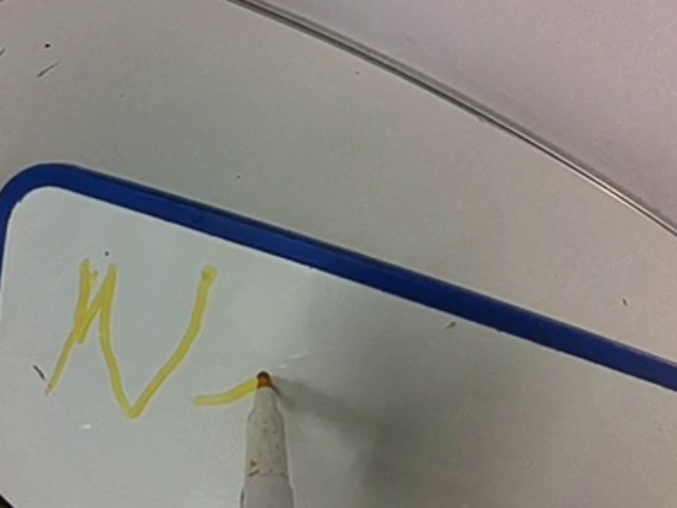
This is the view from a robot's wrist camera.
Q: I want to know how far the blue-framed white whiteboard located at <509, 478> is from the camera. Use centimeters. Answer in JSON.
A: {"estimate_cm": 13.8}
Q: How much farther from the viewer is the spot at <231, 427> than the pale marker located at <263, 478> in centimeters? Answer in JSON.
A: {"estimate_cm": 4.1}
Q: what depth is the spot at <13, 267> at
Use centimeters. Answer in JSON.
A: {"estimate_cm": 14.1}
